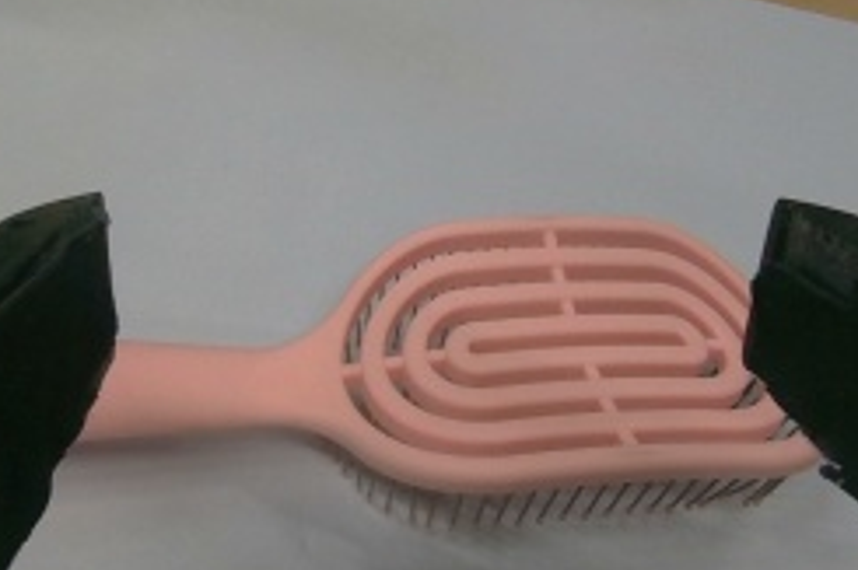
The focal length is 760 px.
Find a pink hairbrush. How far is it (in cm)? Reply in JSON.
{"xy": [520, 375], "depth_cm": 17.2}
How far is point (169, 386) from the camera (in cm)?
17.2
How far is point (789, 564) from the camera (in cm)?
17.4
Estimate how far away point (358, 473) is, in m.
0.178
